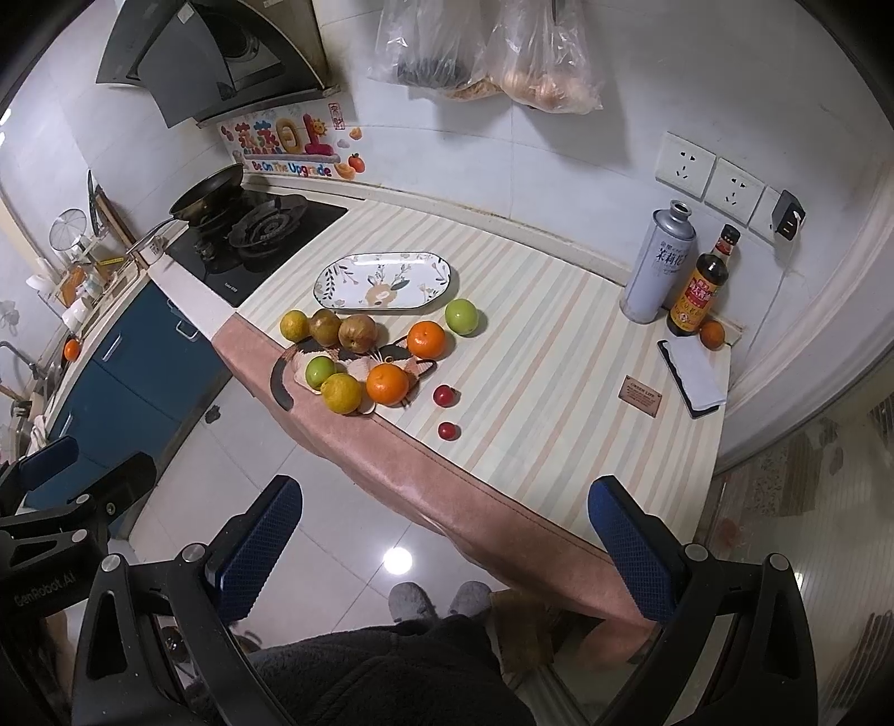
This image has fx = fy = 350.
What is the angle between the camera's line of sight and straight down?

around 33°

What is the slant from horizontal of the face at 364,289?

around 1°

